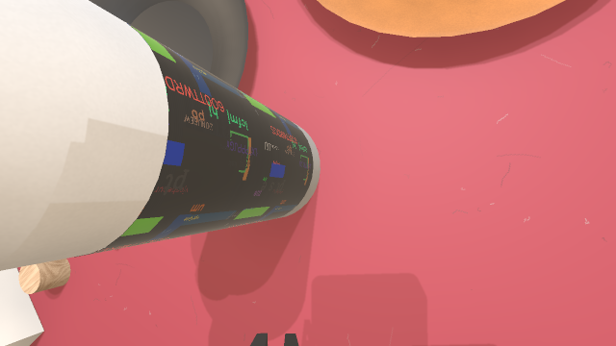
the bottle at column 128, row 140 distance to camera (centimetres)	6.3
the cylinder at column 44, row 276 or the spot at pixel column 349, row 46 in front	spot at pixel column 349, row 46
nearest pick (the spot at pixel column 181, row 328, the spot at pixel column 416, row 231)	spot at pixel column 416, row 231
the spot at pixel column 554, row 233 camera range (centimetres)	15.2
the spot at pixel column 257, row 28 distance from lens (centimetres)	21.4
